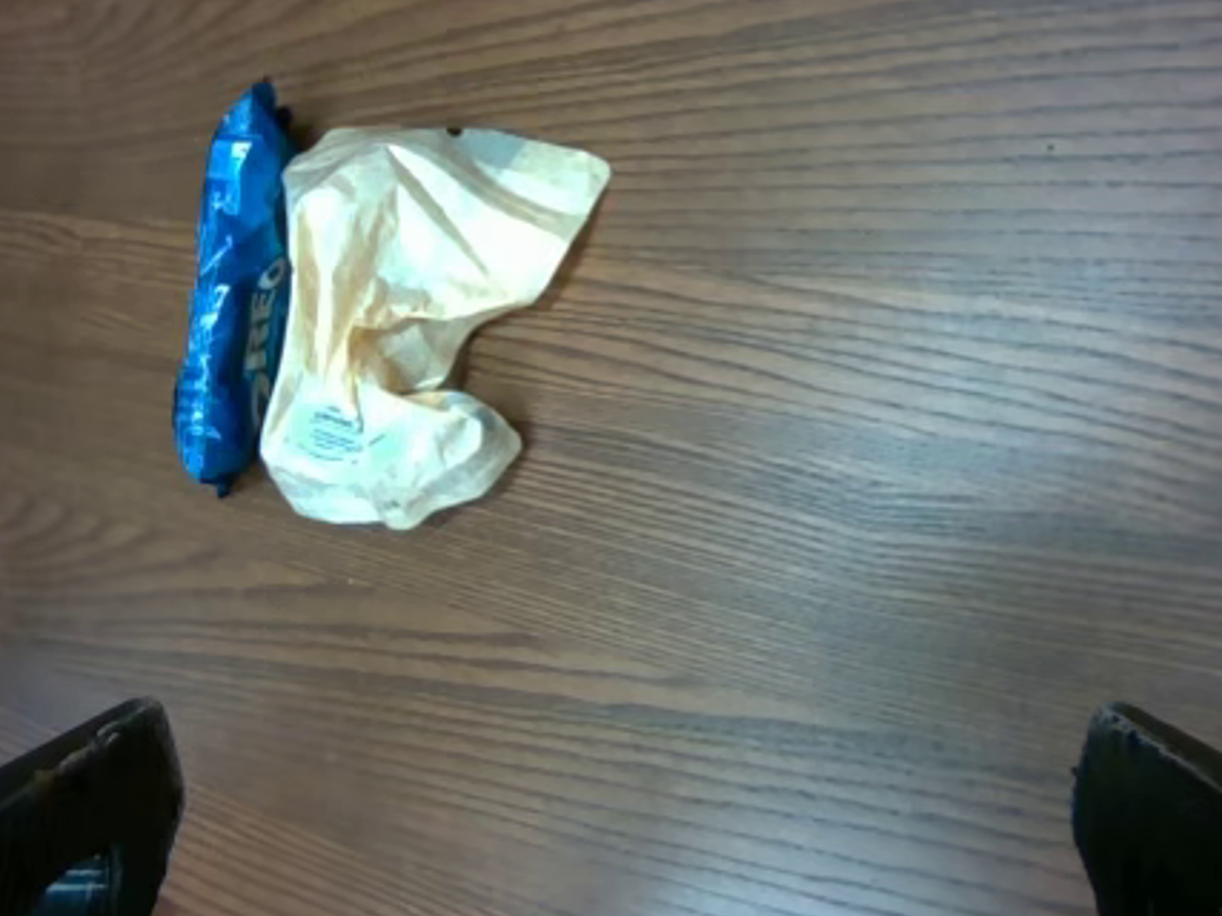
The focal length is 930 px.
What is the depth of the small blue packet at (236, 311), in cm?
43.3
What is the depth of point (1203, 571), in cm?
30.7
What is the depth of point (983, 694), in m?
0.331
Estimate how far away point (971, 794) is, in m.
0.331
